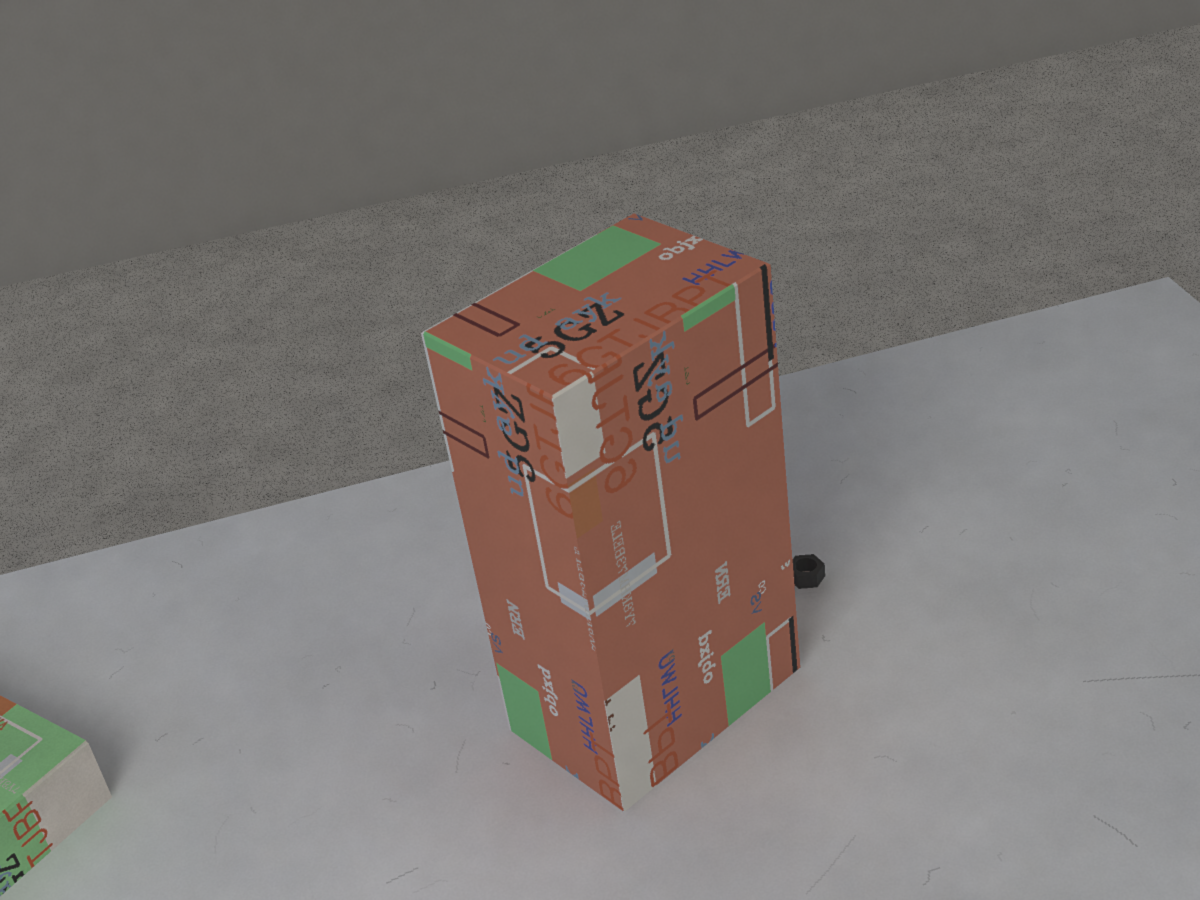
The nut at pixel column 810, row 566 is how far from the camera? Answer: 25.4 inches
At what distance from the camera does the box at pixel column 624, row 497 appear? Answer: 19.4 inches
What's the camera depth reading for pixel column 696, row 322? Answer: 19.2 inches
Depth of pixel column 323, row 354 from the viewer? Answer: 98.9 inches
